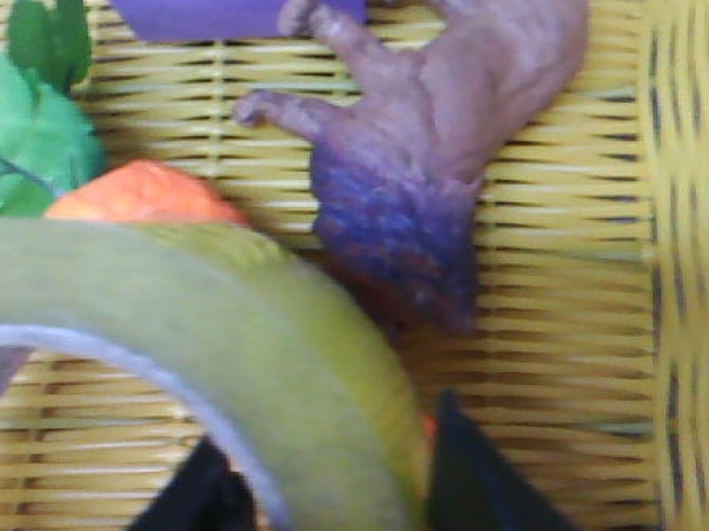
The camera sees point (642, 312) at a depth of 18.9 cm.
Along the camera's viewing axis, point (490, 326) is 18.7 cm out.
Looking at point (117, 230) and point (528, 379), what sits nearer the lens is point (117, 230).
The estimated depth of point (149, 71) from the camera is 20.3 cm.
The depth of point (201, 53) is 20.4 cm.
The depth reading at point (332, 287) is 13.0 cm.
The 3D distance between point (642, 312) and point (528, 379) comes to 3.1 cm.
